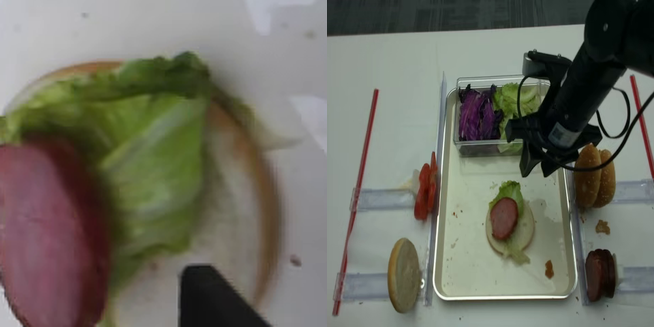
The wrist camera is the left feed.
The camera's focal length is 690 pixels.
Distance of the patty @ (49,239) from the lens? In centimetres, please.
Depth: 18.0 cm.

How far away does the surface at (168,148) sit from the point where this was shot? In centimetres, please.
I'd say 16.7 cm.

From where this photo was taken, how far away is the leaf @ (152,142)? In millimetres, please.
The leaf @ (152,142) sits about 166 mm away.

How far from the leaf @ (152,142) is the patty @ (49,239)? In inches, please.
roughly 1.5 in

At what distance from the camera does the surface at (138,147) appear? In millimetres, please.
It's about 166 mm away.

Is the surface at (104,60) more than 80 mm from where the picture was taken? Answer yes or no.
Yes

